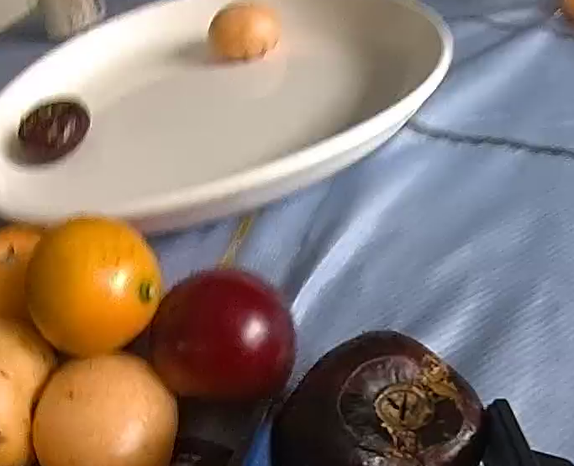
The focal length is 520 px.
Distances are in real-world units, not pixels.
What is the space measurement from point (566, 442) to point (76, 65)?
341 millimetres

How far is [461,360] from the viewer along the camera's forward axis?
14.1 centimetres

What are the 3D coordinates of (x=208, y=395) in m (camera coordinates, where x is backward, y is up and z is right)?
(-0.128, -0.041, -0.021)

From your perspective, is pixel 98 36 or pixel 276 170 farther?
pixel 98 36

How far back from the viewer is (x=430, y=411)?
102 millimetres

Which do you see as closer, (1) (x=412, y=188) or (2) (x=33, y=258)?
(2) (x=33, y=258)

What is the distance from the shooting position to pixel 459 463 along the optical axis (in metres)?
0.097

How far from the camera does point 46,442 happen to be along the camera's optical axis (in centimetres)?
11.5

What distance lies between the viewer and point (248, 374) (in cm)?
12.5

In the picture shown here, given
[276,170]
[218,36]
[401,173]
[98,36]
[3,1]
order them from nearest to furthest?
[276,170] < [401,173] < [218,36] < [98,36] < [3,1]

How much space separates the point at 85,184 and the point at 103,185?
0.039 ft

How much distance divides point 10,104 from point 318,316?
0.236 m

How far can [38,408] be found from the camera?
4.81 inches

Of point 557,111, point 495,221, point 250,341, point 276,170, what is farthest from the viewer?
point 557,111

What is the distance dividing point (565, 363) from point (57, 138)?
241 millimetres

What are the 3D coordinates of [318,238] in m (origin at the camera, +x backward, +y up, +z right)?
(-0.187, -0.002, 0.012)

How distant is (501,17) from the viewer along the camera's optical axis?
0.338 meters

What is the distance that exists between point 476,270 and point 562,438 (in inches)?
2.60

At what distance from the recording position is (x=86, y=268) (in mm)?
120

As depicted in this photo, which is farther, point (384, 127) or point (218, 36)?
point (218, 36)

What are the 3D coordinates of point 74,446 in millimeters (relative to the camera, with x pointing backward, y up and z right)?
(-112, -50, -55)

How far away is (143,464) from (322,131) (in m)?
0.160

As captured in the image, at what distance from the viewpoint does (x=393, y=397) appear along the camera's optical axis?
105mm
